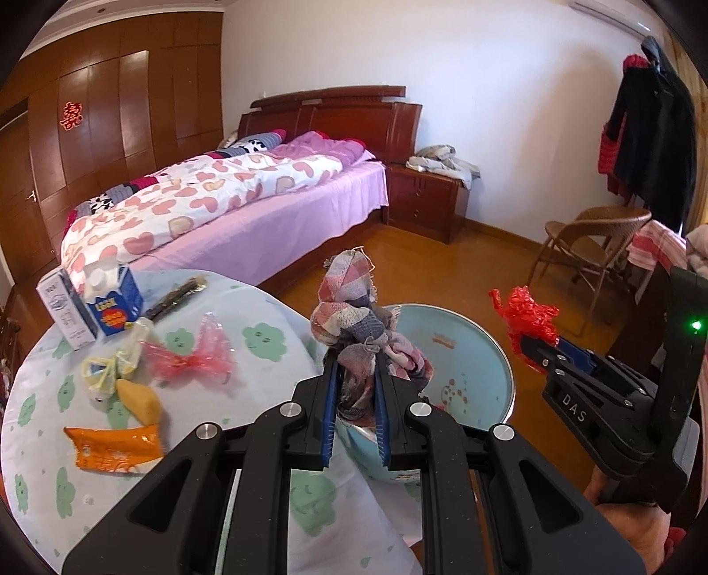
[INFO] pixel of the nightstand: <427, 206>
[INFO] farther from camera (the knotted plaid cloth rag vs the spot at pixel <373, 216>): the spot at pixel <373, 216>
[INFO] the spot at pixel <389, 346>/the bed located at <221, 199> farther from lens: the bed located at <221, 199>
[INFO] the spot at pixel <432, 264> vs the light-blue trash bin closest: the light-blue trash bin
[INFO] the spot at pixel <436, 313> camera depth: 38 centimetres
